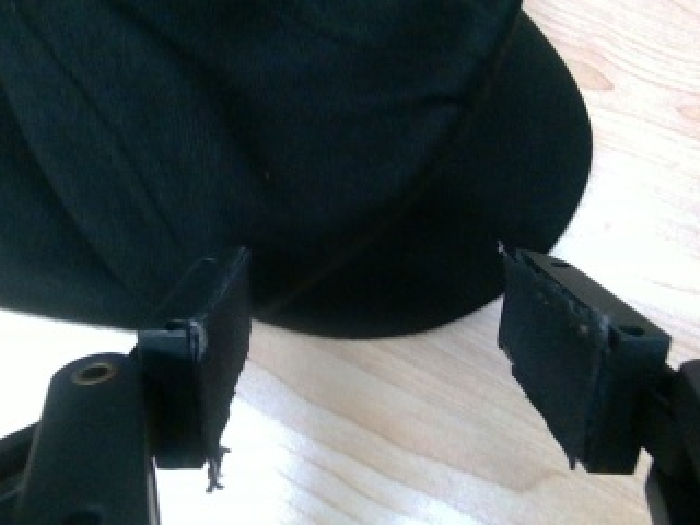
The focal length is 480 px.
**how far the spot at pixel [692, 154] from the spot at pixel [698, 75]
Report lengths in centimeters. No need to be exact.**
4 cm

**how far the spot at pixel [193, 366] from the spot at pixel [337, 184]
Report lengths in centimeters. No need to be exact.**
10 cm

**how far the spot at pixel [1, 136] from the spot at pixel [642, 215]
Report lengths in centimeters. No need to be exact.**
24 cm

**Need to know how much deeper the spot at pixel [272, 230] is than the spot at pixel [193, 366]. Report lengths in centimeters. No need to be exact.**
8 cm

